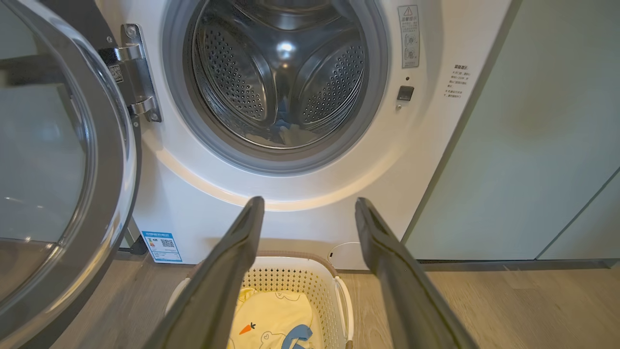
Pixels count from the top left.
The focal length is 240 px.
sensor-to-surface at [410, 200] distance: 476 mm
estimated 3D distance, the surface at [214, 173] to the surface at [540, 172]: 636 mm
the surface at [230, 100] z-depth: 406 mm
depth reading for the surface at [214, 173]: 446 mm
